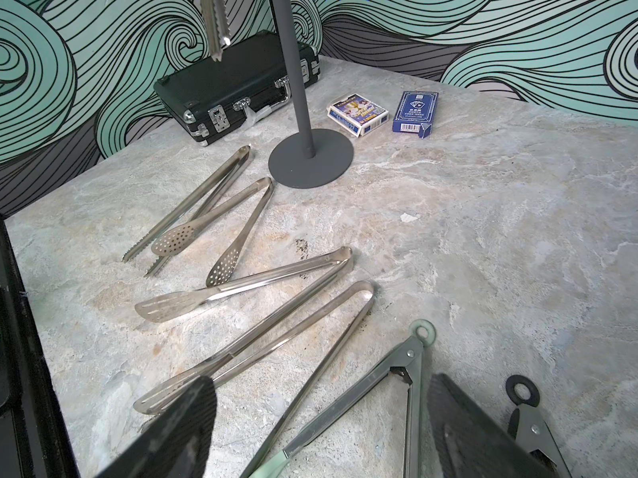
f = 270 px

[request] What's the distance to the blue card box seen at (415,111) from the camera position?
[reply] That's 463 millimetres.
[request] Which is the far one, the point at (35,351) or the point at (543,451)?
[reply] The more distant is the point at (35,351).
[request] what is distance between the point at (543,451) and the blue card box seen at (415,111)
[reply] roughly 439 millimetres
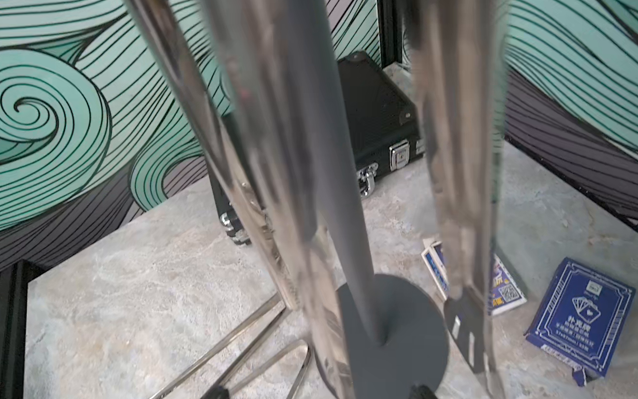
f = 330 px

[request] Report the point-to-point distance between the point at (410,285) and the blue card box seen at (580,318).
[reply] Close to 159 millimetres.
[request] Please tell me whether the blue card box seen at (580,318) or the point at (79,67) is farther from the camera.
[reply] That's the point at (79,67).
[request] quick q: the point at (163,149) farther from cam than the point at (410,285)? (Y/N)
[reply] Y
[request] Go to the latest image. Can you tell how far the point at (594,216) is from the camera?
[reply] It's roughly 380 millimetres from the lens.
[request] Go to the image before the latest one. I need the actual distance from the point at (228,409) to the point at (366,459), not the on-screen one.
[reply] Approximately 129 millimetres.
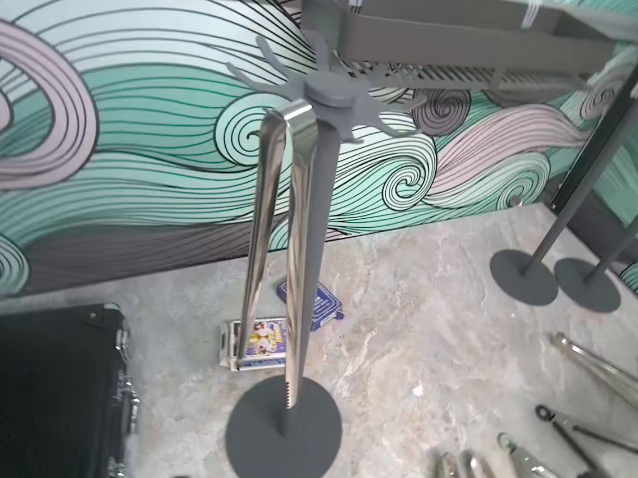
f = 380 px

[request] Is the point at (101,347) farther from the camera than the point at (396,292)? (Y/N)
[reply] N
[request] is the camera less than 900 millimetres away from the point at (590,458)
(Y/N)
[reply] Y
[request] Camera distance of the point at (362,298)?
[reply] The camera is 636 millimetres from the point at (362,298).
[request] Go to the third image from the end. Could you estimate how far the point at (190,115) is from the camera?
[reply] The point at (190,115) sits about 477 millimetres away.
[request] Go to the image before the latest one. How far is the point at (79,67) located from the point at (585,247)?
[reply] That's roughly 653 millimetres.
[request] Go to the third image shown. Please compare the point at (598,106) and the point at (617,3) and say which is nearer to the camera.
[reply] The point at (617,3) sits closer.
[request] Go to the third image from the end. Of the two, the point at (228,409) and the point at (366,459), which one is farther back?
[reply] The point at (228,409) sits farther back.
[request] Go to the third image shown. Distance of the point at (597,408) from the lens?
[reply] I'd estimate 510 millimetres.
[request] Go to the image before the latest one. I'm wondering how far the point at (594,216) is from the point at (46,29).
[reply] 681 millimetres
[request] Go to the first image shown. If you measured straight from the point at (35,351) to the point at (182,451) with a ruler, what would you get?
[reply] I'd say 395 millimetres.
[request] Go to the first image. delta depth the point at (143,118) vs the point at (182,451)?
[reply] It's 523 millimetres deeper.
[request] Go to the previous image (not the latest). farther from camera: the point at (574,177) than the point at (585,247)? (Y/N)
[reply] Y
